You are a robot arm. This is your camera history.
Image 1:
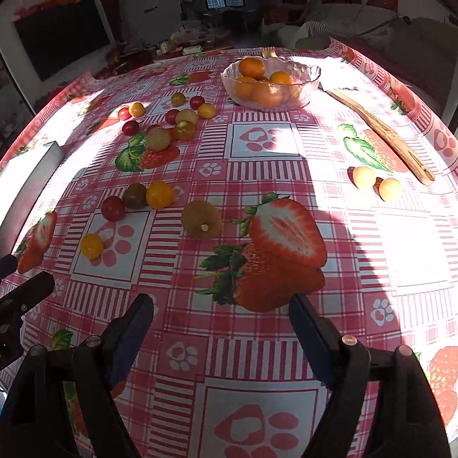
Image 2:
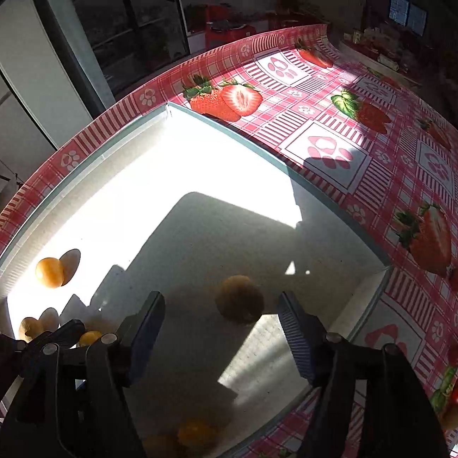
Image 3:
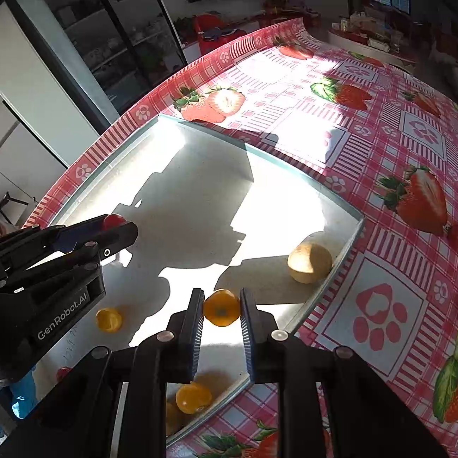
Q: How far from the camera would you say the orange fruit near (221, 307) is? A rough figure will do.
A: 4 in
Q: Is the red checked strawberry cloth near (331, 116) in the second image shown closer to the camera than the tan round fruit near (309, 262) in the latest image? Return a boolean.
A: false
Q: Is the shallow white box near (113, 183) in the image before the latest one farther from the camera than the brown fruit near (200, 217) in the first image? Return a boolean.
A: true
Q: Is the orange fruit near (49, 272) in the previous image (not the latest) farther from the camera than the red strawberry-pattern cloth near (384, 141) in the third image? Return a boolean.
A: false
